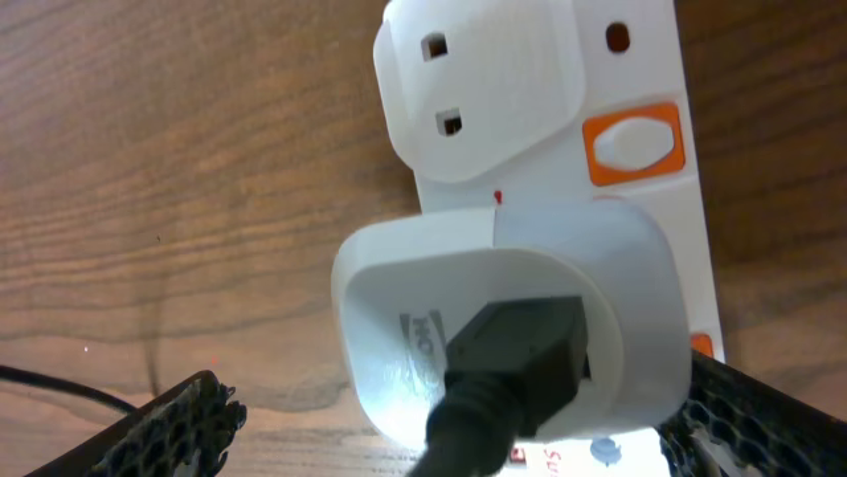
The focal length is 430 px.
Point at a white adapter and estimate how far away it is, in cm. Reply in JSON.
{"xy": [428, 265], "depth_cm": 7.9}
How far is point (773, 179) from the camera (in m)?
0.106
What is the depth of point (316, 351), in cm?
16.5
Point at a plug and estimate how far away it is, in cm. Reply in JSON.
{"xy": [516, 353], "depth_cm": 4.9}
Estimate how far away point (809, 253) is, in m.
0.106
